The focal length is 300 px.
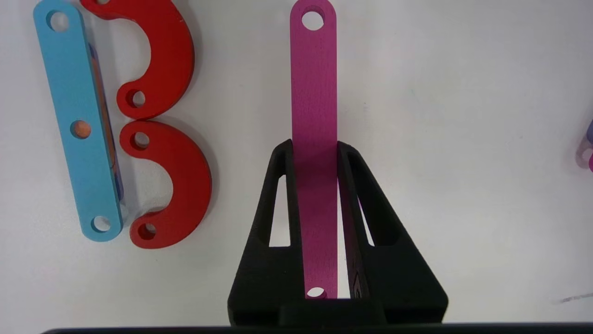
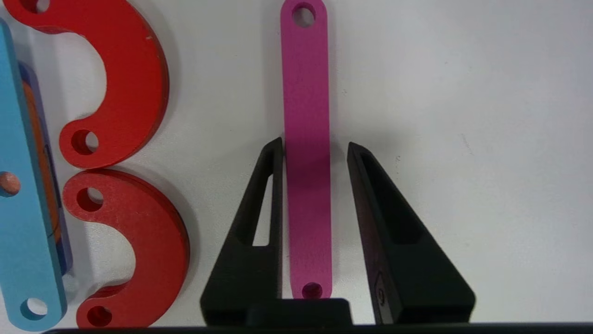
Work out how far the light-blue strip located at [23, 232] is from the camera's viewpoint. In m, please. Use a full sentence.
The camera depth at the light-blue strip located at [23, 232] is 0.112 metres.
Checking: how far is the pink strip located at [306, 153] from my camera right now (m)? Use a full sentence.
As far as I can tell, the pink strip located at [306, 153] is 0.120 metres from the camera.
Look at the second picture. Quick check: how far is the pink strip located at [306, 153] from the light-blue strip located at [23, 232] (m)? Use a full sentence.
Measured in 3D, the distance from the pink strip located at [306, 153] to the light-blue strip located at [23, 232] is 0.112 metres.
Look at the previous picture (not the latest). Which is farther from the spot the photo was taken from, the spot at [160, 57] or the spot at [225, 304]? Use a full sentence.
Measured from the camera, the farther of the spot at [160, 57] and the spot at [225, 304] is the spot at [225, 304].
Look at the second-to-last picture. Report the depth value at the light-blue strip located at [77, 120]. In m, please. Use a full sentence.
The distance from the camera to the light-blue strip located at [77, 120] comes out to 0.148 metres.
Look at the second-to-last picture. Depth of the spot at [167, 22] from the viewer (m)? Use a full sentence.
The spot at [167, 22] sits 0.150 metres from the camera.
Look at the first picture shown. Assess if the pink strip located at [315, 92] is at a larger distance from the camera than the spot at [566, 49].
No
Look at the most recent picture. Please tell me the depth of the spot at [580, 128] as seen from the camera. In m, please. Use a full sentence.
The spot at [580, 128] sits 0.135 metres from the camera.
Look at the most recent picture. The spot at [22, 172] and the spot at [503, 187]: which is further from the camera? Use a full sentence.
Between the spot at [22, 172] and the spot at [503, 187], the greater distance from the camera belongs to the spot at [503, 187].
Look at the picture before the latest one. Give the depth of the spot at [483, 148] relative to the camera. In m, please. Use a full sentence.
The spot at [483, 148] has a depth from the camera of 0.191 metres.
